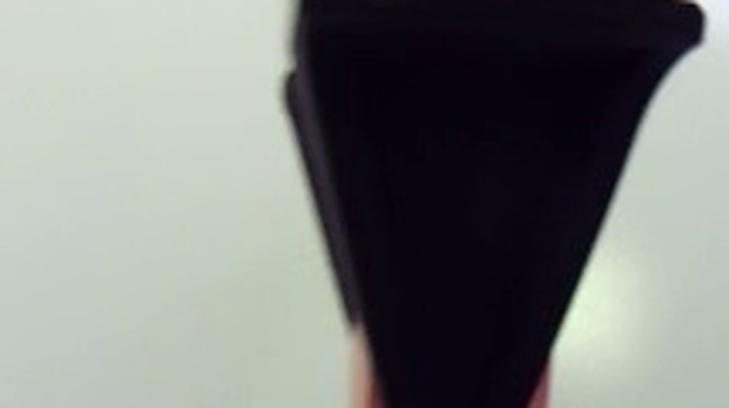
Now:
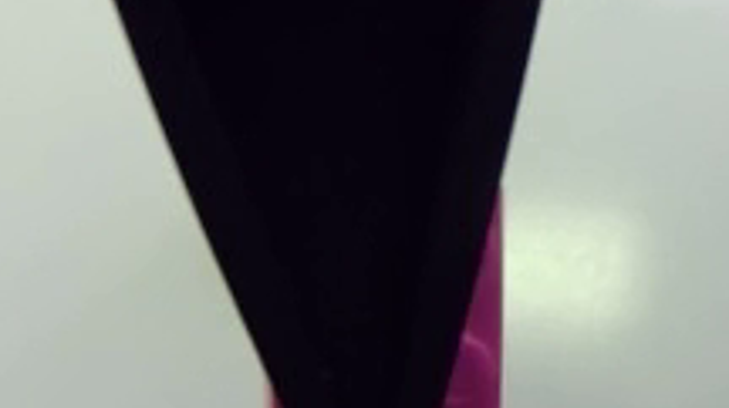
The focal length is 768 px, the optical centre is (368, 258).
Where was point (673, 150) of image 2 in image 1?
[710, 196]
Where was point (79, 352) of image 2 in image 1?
[137, 355]
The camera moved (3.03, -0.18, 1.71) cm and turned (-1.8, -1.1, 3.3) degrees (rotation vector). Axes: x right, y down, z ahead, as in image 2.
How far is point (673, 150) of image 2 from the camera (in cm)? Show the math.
Same point in image 1: (710, 196)
Lens distortion: too large to triangulate
Estimated depth ≈ 28.7 cm
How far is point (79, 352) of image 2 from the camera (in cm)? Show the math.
Same point in image 1: (137, 355)
Lens distortion: too large to triangulate
Estimated depth ≈ 30.3 cm
